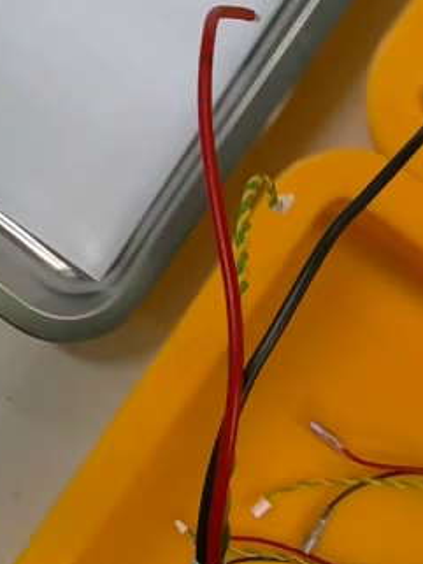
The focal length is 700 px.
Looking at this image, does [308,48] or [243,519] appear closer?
[308,48]

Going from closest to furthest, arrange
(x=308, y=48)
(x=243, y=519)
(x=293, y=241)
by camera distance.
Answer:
(x=293, y=241) < (x=308, y=48) < (x=243, y=519)

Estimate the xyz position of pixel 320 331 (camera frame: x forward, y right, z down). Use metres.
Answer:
(0.279, 0.044, 0.020)

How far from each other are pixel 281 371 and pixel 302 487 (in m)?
0.051

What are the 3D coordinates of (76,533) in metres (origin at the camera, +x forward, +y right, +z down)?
(0.234, -0.047, 0.087)

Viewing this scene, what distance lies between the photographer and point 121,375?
0.971ft

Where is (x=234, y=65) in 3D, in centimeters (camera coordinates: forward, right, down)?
(27.0, 0.9, -8.2)

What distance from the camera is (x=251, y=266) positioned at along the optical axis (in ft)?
0.704

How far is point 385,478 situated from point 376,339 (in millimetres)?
59

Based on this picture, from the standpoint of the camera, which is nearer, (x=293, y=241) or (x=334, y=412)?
(x=293, y=241)

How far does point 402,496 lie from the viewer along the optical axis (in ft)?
0.926

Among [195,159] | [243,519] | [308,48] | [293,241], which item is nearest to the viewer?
[293,241]

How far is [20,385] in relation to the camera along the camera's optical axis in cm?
30.4

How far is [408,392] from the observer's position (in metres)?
0.277

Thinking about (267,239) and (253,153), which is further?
(253,153)

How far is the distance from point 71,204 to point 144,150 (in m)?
0.038

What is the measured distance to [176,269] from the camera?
28.6cm

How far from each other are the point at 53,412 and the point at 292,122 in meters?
0.159

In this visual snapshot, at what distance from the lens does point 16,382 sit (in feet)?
0.995

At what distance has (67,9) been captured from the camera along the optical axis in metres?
0.276

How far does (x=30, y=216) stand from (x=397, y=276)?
15.0cm

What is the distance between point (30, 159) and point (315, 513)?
189 mm

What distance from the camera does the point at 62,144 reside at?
0.283 meters
